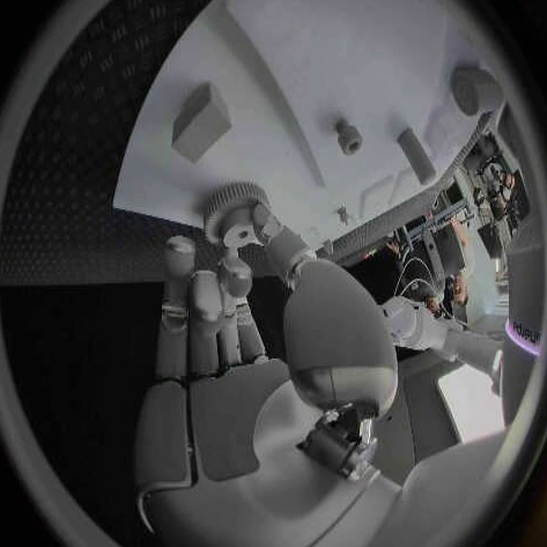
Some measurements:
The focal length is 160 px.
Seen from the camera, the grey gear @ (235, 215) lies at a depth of 4 inches.
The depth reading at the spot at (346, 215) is 8 inches.
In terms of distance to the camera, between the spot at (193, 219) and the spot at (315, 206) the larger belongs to the spot at (315, 206).
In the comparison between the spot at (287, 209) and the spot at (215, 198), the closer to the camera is the spot at (215, 198).
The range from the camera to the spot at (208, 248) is 7 inches.
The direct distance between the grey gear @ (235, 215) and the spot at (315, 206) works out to 4 inches.
